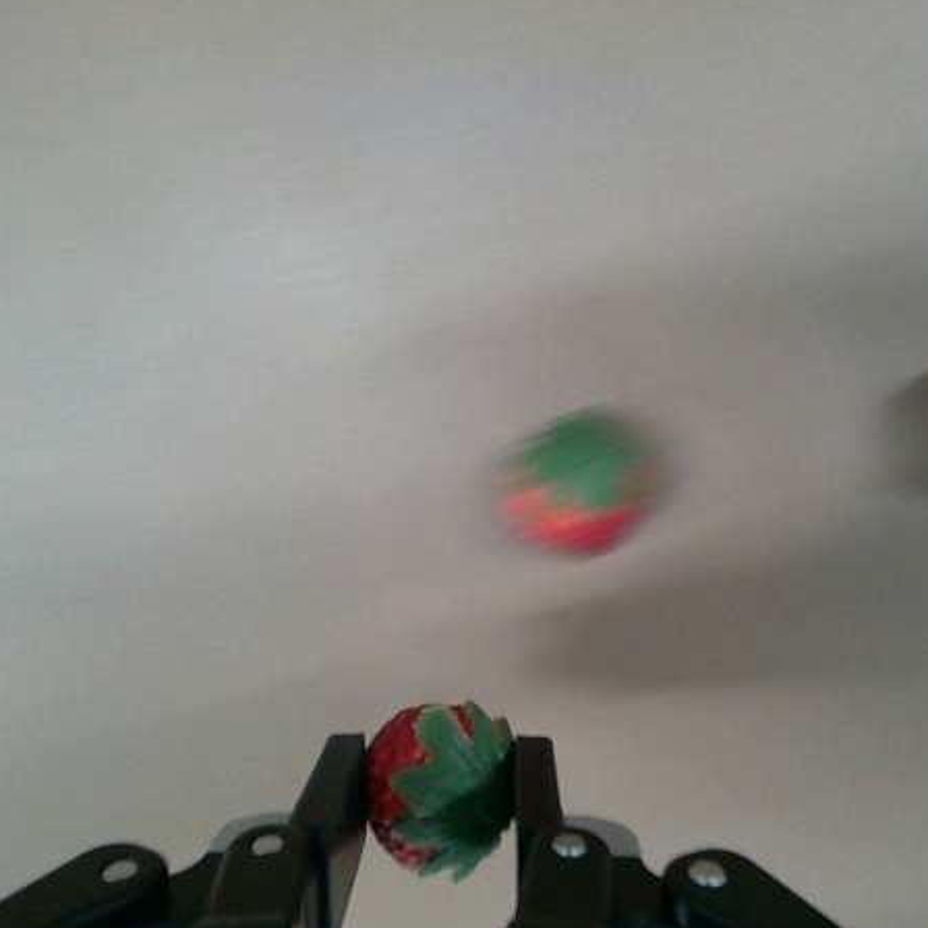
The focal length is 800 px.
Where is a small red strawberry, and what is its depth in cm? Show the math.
Position in the image: (438, 763)
Edges: (441, 705), (441, 868)
Size in the image = 868 - 705 = 163 px
Physical size ≈ 3.0 cm
Depth = focal length · physical size / size in the image = 800 · 3.0 / 163 = 14.7 cm
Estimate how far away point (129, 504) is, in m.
0.227
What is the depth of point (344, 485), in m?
0.216
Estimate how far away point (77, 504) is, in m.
0.229
